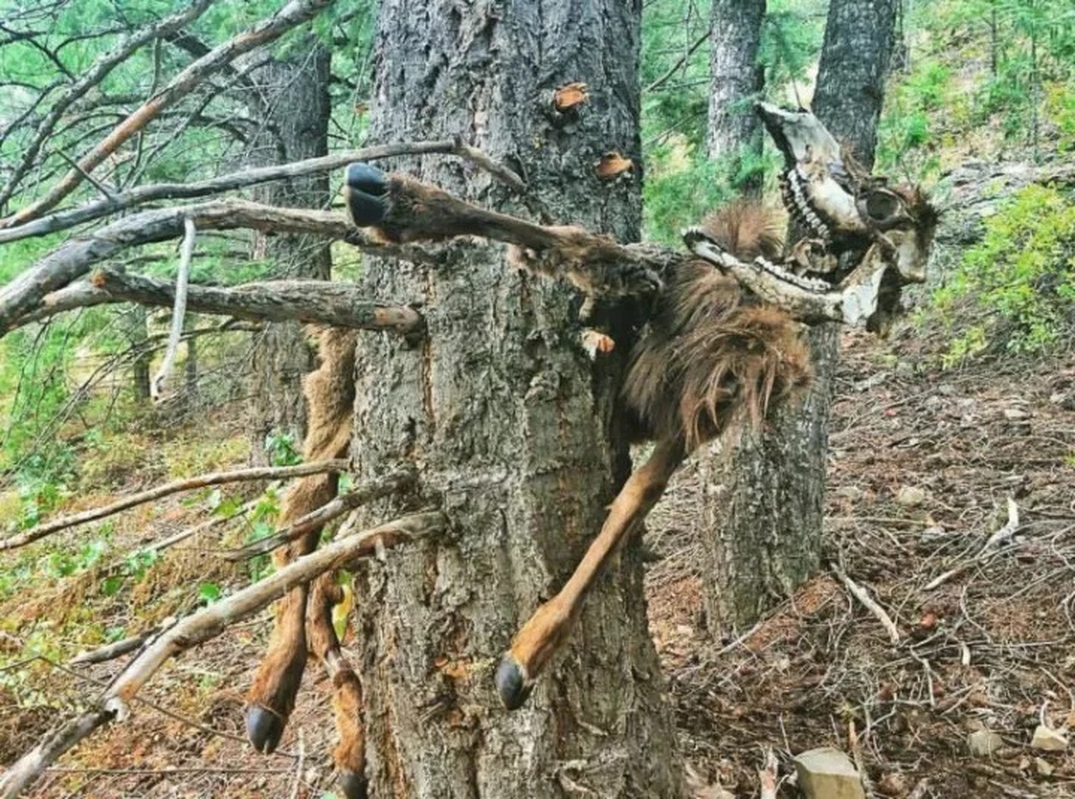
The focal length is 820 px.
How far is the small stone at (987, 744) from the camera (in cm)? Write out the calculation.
Edge pixels: (967, 742), (1002, 742)
Real span: about 13.5 cm
Span in the image = 1002 - 967 = 35 px
Distance = focal length * real span / span in the image = 820 * 13.5 / 35 = 316.3 cm
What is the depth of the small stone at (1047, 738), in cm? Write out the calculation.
Edge pixels: (1030, 741), (1068, 741)
Real span: about 14.1 cm
Span in the image = 1068 - 1030 = 38 px
Distance = focal length * real span / span in the image = 820 * 14.1 / 38 = 304.3 cm
